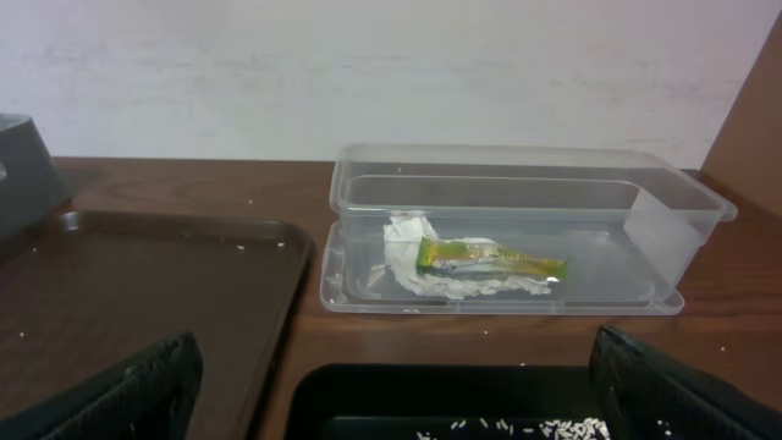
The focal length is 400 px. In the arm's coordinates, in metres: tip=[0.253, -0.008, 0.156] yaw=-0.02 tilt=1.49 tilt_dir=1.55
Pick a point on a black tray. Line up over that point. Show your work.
Black tray: at (354, 391)
Going straight down, the gripper lands: below the image
Offset right in the image: about -0.019 m
Offset up in the image: about 0.097 m
Image right, in the arm's axes = (cos(yaw), sin(yaw)) = (cos(-0.02), sin(-0.02)) = (1.000, -0.020)
Image up, in the arm's axes = (-sin(yaw), cos(yaw)) = (0.020, 1.000)
Move = offset right * image right + offset up * image up = -0.019 * (1.000, -0.020) + 0.097 * (0.020, 1.000) = (-0.017, 0.097) m
Target = tip + move = (0.253, -0.008) + (-0.017, 0.097) = (0.236, 0.089) m
Distance to move = sqrt((-0.017)^2 + 0.097^2) = 0.098 m
Lined up to begin with (within 0.02 m)? 0.098 >= 0.02, so no
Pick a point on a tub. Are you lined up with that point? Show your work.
Tub: at (513, 183)
Going straight down, the gripper lands: below the image
Offset right in the image: about 0.132 m
Offset up in the image: about 0.319 m
Image right, in the arm's axes = (cos(yaw), sin(yaw)) = (cos(-0.02), sin(-0.02)) = (1.000, -0.020)
Image up, in the arm's axes = (-sin(yaw), cos(yaw)) = (0.020, 1.000)
Move = offset right * image right + offset up * image up = 0.132 * (1.000, -0.020) + 0.319 * (0.020, 1.000) = (0.138, 0.316) m
Target = tip + move = (0.253, -0.008) + (0.138, 0.316) = (0.391, 0.308) m
Distance to move = sqrt(0.138^2 + 0.316^2) = 0.345 m
Lined up (within 0.02 m)? 0.345 >= 0.02, so no
